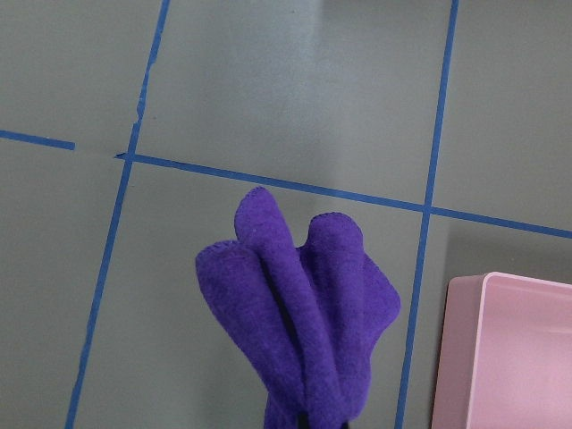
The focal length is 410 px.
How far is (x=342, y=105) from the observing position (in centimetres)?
57.2

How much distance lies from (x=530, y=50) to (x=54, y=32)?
2.197 feet

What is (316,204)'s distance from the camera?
0.55m

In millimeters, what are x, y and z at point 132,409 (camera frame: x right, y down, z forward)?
(-190, 243, 509)

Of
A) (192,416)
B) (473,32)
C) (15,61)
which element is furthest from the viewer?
(473,32)

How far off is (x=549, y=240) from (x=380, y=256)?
23.8cm

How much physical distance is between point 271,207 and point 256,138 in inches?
15.23

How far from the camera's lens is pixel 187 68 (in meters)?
0.56

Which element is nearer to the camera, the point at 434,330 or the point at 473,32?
the point at 434,330

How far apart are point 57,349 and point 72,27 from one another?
425mm

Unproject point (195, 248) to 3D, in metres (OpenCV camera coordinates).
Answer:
(-0.119, 0.046, 0.537)

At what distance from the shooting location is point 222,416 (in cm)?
51.4

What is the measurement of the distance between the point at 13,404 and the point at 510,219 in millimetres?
682

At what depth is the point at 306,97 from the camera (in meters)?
0.57

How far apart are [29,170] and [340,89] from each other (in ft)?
1.40

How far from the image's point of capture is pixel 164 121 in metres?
0.55

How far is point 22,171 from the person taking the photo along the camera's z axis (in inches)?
21.04

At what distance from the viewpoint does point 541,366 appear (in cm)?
54.2

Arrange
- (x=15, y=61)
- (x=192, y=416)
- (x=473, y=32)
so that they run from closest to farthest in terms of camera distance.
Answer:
(x=192, y=416) < (x=15, y=61) < (x=473, y=32)

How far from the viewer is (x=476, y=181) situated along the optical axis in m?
0.57

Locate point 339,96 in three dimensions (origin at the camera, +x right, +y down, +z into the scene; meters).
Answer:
(0.072, -0.162, 0.573)

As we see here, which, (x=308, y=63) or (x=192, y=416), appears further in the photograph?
(x=308, y=63)

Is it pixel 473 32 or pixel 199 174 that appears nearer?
pixel 199 174
